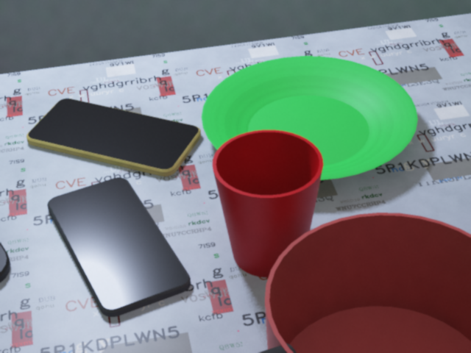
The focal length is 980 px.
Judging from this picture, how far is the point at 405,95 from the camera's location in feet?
3.11

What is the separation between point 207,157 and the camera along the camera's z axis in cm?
92.0

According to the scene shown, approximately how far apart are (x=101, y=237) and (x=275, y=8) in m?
0.58

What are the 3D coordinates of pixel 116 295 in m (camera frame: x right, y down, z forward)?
(-0.093, 0.093, 0.772)

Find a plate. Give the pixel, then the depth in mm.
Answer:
(316, 109), 968 mm

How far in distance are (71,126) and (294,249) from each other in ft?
1.14

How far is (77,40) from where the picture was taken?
1.28 meters

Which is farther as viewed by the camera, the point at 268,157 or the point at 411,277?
the point at 268,157

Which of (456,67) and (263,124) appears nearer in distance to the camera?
(263,124)

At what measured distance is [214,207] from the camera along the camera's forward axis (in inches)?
34.02

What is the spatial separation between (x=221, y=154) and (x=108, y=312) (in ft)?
0.50

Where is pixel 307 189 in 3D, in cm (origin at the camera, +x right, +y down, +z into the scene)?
(5.4, 1.0, 73.4)

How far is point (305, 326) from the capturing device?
0.74 m

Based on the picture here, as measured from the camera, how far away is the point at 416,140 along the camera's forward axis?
930mm

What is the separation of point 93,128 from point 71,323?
0.25 m

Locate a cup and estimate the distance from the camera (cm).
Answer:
[266,175], 80.9 cm

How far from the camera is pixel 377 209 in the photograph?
33.62 inches

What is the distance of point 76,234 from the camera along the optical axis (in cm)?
82.9

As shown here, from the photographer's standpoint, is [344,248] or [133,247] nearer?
[344,248]
